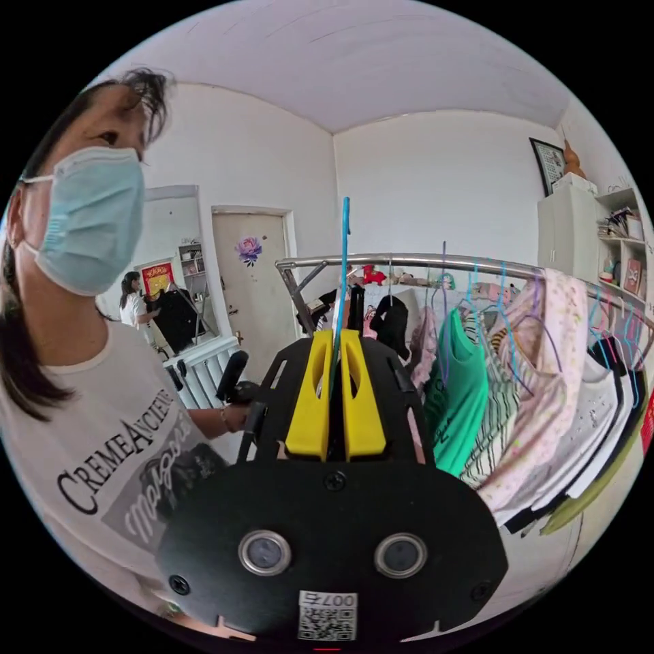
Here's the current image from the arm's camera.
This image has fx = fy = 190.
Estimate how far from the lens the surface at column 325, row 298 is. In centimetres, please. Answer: 279.8 cm
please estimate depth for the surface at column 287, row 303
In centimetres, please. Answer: 261.0 cm
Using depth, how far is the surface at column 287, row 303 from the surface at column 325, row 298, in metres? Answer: 0.576 m
